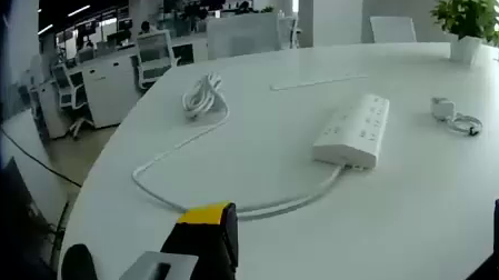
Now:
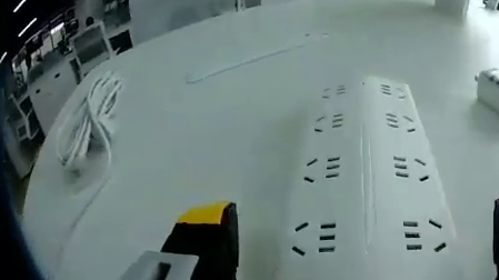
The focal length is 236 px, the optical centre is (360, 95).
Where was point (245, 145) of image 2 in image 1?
[308, 117]
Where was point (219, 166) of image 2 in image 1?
[295, 122]
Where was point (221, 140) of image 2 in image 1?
[296, 114]
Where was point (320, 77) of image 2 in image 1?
[349, 96]
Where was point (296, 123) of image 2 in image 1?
[333, 112]
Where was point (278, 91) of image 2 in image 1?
[326, 100]
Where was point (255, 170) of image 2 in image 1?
[312, 125]
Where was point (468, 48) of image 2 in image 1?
[450, 88]
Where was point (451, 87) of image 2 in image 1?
[420, 107]
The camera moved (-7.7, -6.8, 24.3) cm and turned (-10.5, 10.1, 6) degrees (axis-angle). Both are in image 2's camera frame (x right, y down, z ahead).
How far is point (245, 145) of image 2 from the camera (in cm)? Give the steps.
Same point in image 1: (308, 117)
Lens distortion: too large to triangulate
Depth: about 18.9 cm
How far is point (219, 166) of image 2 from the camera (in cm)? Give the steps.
Same point in image 1: (295, 122)
Lens distortion: too large to triangulate
Depth: about 16.5 cm
